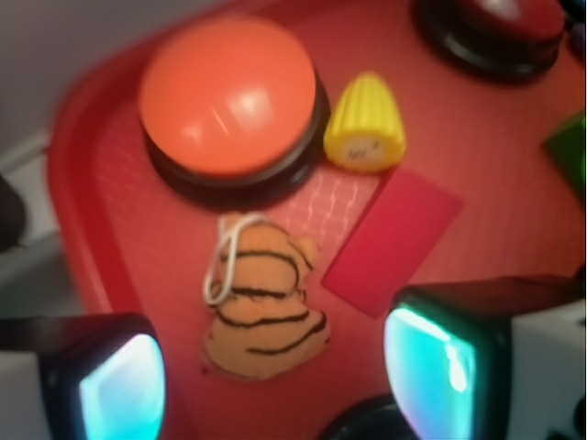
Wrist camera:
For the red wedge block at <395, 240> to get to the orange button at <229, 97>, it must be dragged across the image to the left.
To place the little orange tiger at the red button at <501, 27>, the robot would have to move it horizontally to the right in the image.
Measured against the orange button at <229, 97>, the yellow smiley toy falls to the right in the image.
